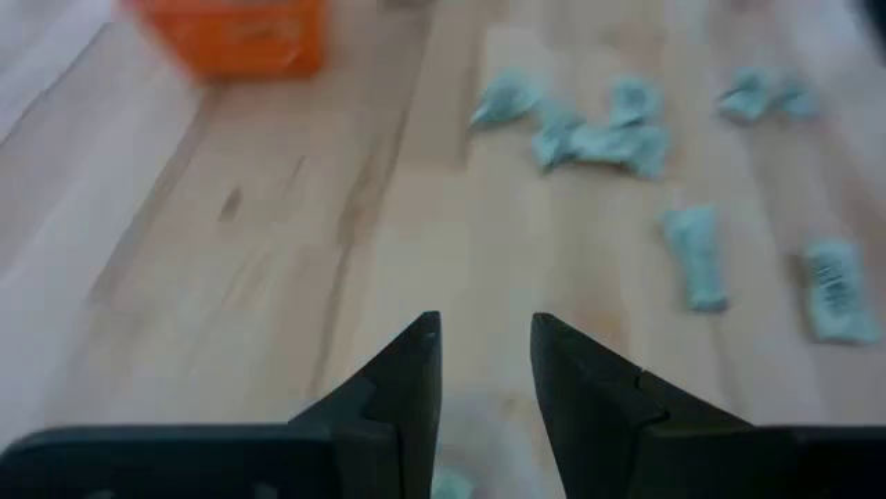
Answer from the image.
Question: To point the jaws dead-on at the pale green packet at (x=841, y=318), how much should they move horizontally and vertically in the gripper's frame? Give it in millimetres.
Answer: 187 mm right; 51 mm down

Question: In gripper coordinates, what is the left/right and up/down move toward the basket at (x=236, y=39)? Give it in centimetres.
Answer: 13.9 cm left; 8.5 cm up

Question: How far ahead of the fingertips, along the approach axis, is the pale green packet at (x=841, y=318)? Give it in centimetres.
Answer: 10.2 cm

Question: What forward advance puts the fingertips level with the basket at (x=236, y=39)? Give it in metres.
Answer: 0.201 m

